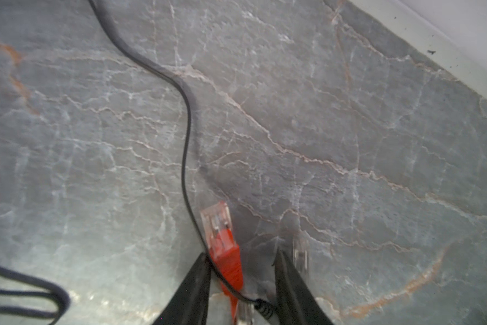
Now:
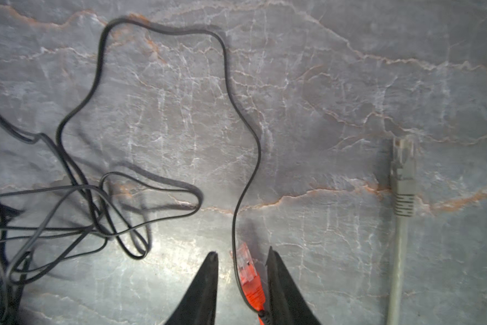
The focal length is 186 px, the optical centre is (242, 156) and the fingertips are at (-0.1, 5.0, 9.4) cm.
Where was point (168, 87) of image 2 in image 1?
[37, 145]
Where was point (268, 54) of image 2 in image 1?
[180, 130]
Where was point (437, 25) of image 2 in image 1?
[349, 133]
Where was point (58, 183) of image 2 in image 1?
out of view
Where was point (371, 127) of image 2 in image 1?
[287, 224]
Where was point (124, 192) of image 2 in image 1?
out of view
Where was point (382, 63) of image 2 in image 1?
[300, 160]
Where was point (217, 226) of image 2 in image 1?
out of view
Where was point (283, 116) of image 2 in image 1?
[191, 203]
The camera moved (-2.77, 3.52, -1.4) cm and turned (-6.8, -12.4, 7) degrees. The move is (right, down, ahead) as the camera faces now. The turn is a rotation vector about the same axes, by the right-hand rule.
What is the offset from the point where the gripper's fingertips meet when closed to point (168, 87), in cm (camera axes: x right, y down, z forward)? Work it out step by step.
Match in image 1: (37, 145)
Lens distortion: small
With the camera's turn undone = (37, 145) rotated by (6.8, 12.4, -7) degrees = (108, 145)
Parallax in x = 108 - 168 = -60 px
Pixels from centre = 108 - 242 = -134 px
Depth = (focal length * move right - pixels from centre * move ahead) / parallax = (186 * (-2.77) - (-134) * (-1.4)) / (-60) = (-515.22 - 187.6) / (-60) = -702.82 / (-60) = 11.7 cm
Right of the camera ~ -4.6 cm
Down from the camera ~ -4.1 cm
From the fingertips = (right, down, depth) - fingertips = (-4.6, -4.1, 11.7) - (-0.1, 5.0, 9.4) = (-4.5, -9.1, 2.3) cm
Would the fingertips close on that exact spot? no
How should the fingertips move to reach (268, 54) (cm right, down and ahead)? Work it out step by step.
Match in image 1: (180, 130)
Lens distortion: small, but non-square pixels can throw off triangulation
Depth by eye ~ 11.0 cm
Right of the camera ~ 1.5 cm
Down from the camera ~ -5.6 cm
From the fingertips = (right, down, depth) - fingertips = (1.5, -5.6, 11.0) - (-0.1, 5.0, 9.4) = (1.6, -10.6, 1.6) cm
Would the fingertips close on that exact spot? no
